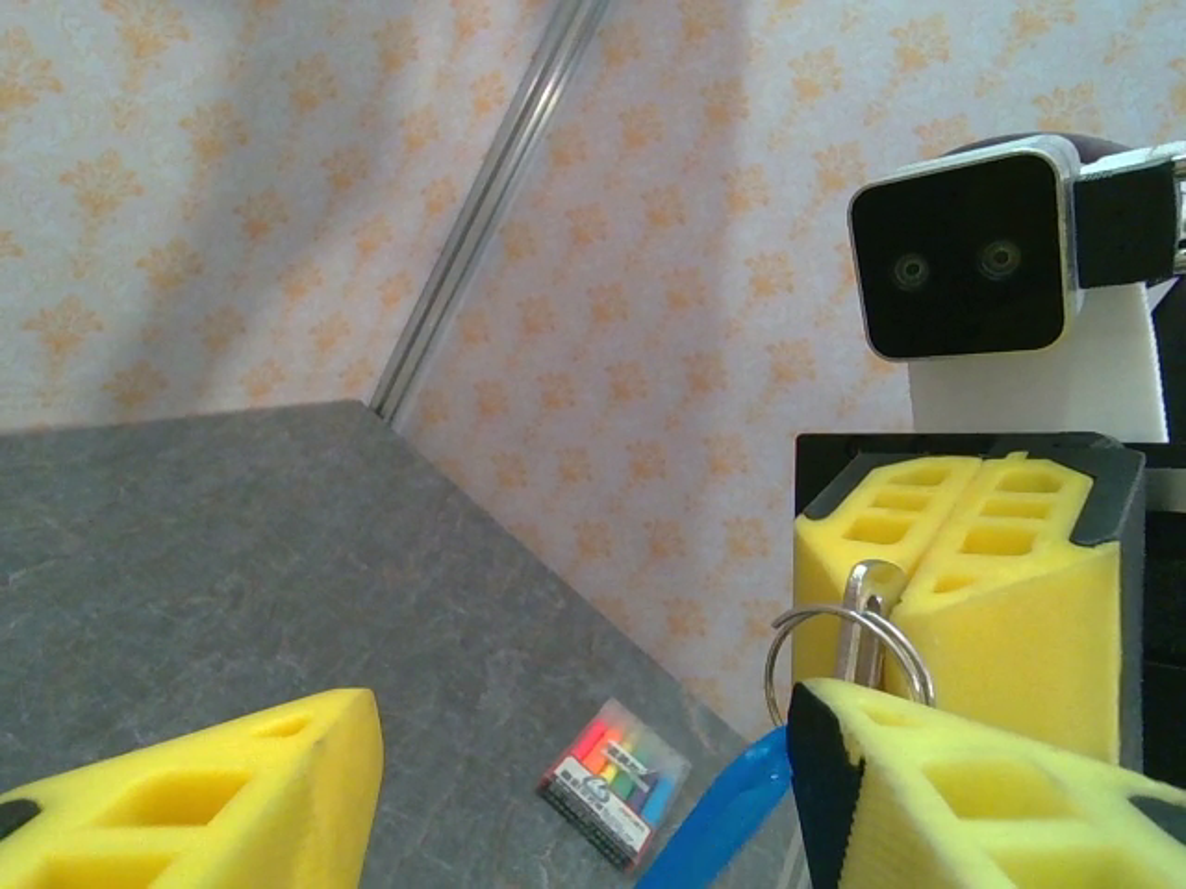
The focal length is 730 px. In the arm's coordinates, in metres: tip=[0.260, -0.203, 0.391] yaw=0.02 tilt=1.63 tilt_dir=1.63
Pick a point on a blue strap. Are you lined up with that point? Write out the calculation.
Blue strap: pixel (714, 813)
Where the gripper would land if lowered straight down: below the image
Error right in the image ~ 0.023 m
Error up in the image ~ -0.001 m
Image right, in the arm's axes = (cos(yaw), sin(yaw)) = (cos(0.02), sin(0.02)) = (1.000, 0.020)
Image up, in the arm's axes = (-sin(yaw), cos(yaw)) = (-0.020, 1.000)
Move = error right * image right + error up * image up = 0.023 * (1.000, 0.020) + (-0.001) * (-0.020, 1.000) = (0.023, -0.001) m
Goal = tip + move = (0.260, -0.203) + (0.023, -0.001) = (0.283, -0.204) m
Distance to move = sqrt(0.023**2 + (-0.001)**2) = 0.023 m
Lined up (within 0.02 m)? 0.023 >= 0.02, so no
